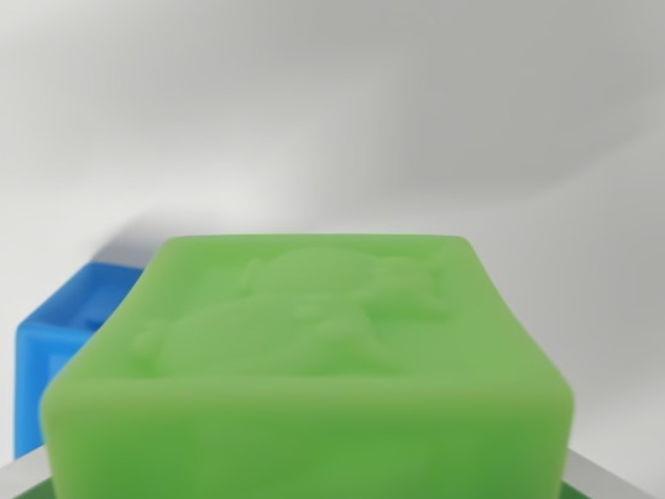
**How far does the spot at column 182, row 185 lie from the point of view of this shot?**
21 centimetres.

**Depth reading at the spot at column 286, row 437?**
7 centimetres.

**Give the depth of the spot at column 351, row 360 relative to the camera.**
7 centimetres.

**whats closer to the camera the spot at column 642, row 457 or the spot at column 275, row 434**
The spot at column 275, row 434.

